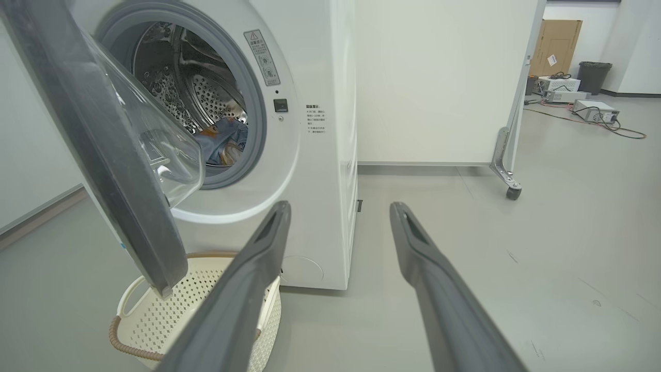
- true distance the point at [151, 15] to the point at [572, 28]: 3109mm
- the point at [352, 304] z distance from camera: 605mm
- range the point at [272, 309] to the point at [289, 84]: 401mm
